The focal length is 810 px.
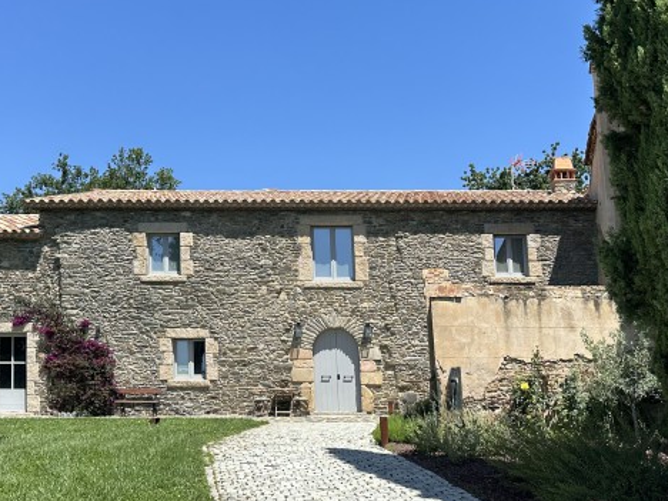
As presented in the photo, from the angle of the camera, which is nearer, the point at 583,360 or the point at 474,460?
the point at 474,460

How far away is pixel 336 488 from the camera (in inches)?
342

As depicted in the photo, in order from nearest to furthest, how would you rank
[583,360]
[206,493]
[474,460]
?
[206,493], [474,460], [583,360]

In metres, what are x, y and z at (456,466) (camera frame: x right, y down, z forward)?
(1.50, 2.65, 10.05)

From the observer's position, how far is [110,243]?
19644 mm

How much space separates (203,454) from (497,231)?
1083 cm

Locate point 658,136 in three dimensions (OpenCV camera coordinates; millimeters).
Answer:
(2366, -834, 5853)

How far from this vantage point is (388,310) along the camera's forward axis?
1981 centimetres

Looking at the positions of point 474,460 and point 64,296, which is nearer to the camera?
point 474,460

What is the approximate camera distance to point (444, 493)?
8.34m

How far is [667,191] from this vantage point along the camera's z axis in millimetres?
5718

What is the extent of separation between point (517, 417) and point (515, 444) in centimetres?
327

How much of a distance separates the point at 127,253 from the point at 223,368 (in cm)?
364

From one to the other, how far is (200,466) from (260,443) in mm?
3094

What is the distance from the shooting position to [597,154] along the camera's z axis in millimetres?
19362

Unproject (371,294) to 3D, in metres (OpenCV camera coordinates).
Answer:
(0.93, 1.07, 19.81)

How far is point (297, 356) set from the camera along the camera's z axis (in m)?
19.7

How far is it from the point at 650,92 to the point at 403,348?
14.4 metres

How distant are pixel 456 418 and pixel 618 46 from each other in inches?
270

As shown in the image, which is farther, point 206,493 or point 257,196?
point 257,196

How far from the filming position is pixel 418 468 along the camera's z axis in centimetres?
1006

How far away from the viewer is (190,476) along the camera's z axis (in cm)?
916

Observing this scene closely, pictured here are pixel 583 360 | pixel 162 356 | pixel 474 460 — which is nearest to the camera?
pixel 474 460
